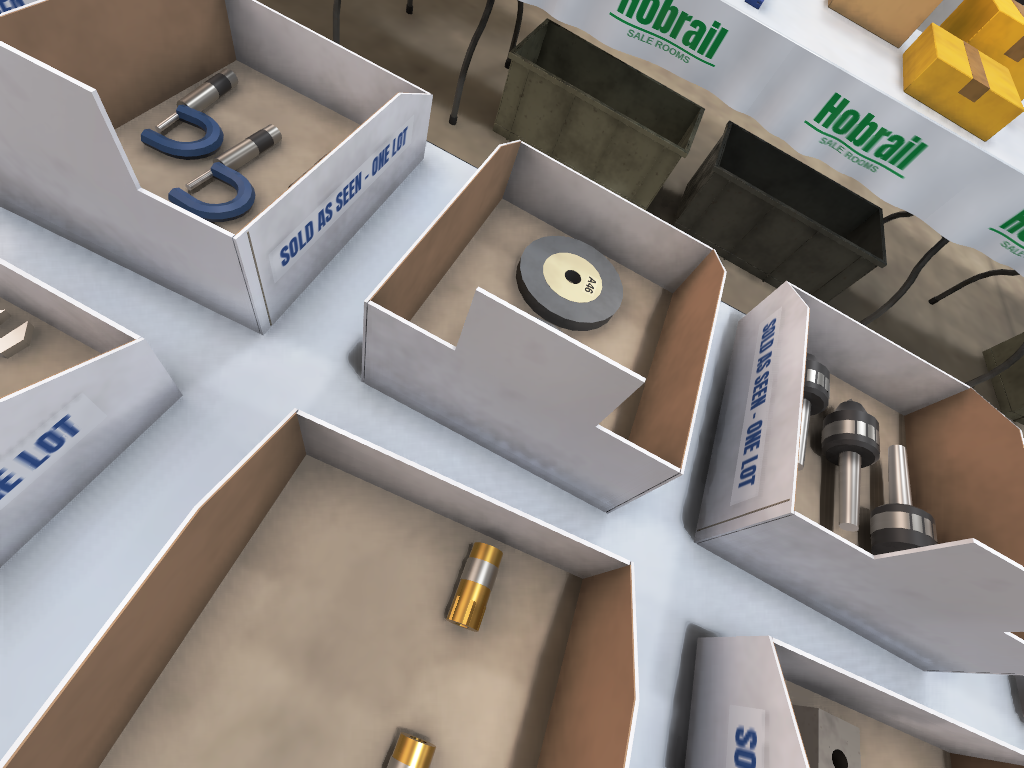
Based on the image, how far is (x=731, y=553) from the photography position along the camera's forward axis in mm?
419

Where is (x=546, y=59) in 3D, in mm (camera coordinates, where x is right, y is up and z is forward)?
(143, 1350, 1945)

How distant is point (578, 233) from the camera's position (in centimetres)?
57.5

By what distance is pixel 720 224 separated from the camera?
183.4 cm

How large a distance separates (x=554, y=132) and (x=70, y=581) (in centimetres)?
191.2

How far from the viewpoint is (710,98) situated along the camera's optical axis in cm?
263.0

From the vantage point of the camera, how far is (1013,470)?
454 millimetres

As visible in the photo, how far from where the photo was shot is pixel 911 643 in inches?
16.07

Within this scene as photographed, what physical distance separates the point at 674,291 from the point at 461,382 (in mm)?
356

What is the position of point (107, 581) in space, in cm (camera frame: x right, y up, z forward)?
(-25.8, -12.6, 29.8)

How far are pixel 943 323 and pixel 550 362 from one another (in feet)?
9.12

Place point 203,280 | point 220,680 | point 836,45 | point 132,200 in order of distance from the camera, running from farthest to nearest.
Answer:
point 836,45 → point 203,280 → point 132,200 → point 220,680

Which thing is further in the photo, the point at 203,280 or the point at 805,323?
the point at 805,323

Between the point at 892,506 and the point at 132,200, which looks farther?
the point at 892,506

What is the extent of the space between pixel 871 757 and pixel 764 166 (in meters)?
2.11

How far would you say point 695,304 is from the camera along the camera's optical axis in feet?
1.58

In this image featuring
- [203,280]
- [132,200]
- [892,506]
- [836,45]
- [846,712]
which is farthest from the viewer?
[836,45]

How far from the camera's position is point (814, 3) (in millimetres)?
1428

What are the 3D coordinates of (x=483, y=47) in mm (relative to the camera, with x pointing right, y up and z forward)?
(-133, 1571, 2184)

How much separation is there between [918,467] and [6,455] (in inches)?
31.73

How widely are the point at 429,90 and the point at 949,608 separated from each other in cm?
216.9

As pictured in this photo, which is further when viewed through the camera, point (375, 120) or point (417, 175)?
point (417, 175)

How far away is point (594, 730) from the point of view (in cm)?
27.0
